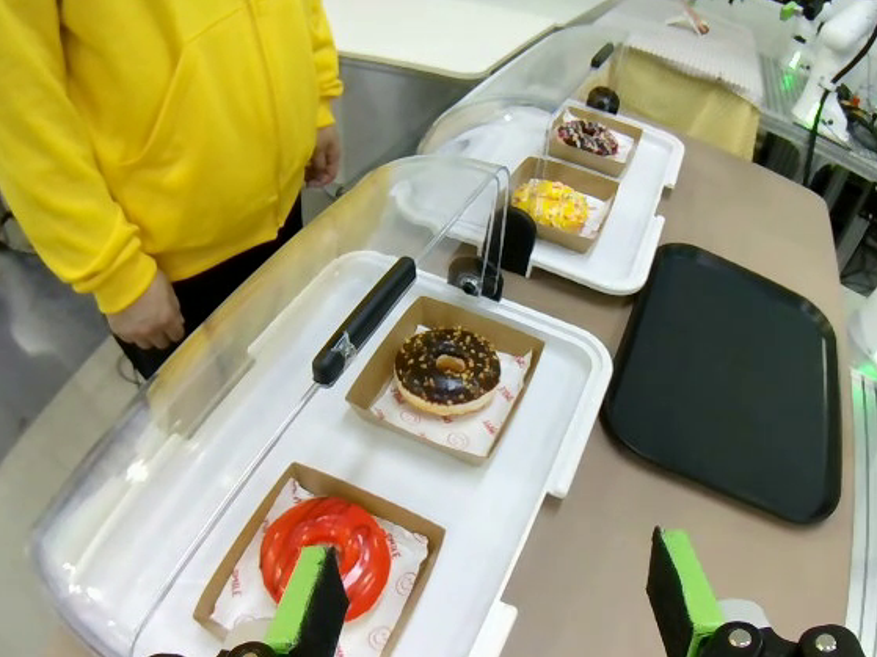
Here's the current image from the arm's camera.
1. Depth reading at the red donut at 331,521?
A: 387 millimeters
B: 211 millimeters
A
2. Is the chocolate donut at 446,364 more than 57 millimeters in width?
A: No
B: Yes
B
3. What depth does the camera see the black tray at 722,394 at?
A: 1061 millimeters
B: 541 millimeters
B
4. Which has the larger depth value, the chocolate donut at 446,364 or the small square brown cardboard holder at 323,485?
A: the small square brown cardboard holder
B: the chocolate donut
B
